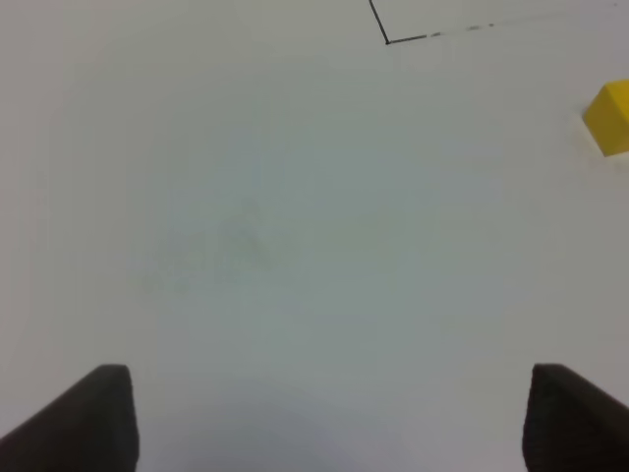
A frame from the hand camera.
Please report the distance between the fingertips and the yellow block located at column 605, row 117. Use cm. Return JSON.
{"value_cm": 38.8}

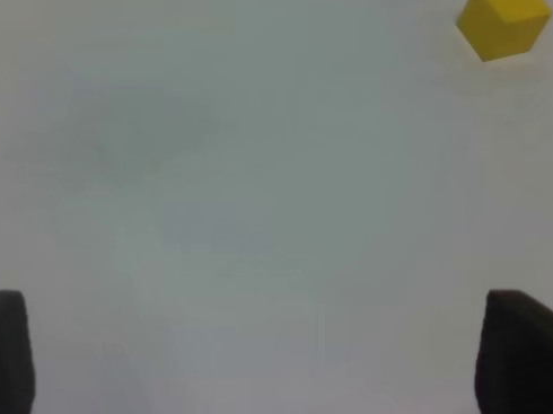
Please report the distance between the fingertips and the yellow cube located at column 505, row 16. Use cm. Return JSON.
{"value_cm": 37.8}

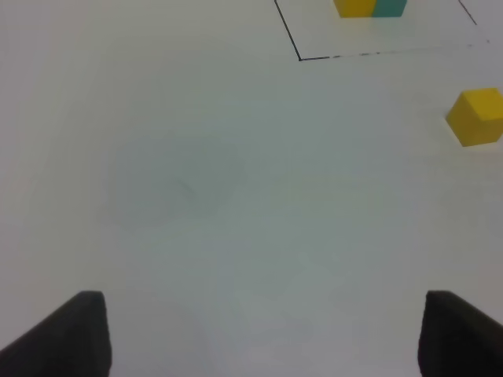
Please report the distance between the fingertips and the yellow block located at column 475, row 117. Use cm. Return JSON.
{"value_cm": 38.5}

